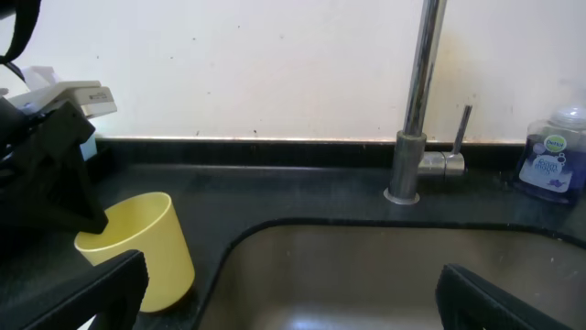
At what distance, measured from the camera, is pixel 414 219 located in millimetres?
368

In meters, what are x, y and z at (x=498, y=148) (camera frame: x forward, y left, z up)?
(0.463, -0.322, 0.031)

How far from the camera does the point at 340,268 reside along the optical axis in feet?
1.03

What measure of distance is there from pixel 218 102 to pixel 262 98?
0.07 m

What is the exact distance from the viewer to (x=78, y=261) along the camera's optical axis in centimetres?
32.2

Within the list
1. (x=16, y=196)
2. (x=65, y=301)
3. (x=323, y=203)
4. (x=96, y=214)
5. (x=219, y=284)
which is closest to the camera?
(x=65, y=301)

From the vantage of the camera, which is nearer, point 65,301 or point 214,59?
point 65,301

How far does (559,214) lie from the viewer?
0.37 m

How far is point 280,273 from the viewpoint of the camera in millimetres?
311

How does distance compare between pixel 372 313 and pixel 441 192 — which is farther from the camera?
pixel 441 192

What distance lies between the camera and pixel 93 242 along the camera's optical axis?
0.772 ft

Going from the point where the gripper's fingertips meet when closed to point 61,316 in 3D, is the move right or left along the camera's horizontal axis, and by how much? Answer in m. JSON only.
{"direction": "left", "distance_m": 0.049}

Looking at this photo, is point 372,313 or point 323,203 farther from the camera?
point 323,203

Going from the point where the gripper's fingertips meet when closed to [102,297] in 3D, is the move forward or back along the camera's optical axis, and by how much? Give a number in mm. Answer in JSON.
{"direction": "back", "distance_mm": 23}

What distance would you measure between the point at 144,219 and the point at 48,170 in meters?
0.09

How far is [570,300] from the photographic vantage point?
274 millimetres

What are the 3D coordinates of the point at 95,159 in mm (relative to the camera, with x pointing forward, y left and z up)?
(475, 312, 14)

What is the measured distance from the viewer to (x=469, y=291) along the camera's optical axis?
80 millimetres

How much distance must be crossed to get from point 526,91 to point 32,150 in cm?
58.5

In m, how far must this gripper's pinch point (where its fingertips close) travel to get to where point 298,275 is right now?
0.23

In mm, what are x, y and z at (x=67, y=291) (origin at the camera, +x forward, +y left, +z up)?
(71, 54, -29)

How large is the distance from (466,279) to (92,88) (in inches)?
11.80

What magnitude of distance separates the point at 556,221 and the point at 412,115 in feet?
0.70

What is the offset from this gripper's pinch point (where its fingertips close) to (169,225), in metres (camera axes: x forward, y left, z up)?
(0.142, 0.098, -0.012)

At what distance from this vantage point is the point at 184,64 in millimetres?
469

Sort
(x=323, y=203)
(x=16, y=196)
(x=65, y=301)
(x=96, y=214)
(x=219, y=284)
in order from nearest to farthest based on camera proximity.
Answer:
(x=65, y=301), (x=16, y=196), (x=96, y=214), (x=219, y=284), (x=323, y=203)

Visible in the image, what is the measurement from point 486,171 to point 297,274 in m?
0.35
